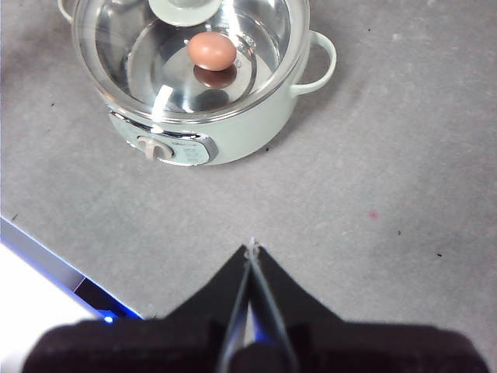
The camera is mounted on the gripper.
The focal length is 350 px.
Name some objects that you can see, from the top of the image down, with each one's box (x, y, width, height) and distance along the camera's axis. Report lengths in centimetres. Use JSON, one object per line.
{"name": "glass lid", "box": [74, 0, 234, 122], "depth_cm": 44.0}
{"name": "brown egg", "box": [188, 32, 48, 39], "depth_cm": 37.0}
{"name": "brown egg", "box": [193, 64, 45, 25], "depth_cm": 44.6}

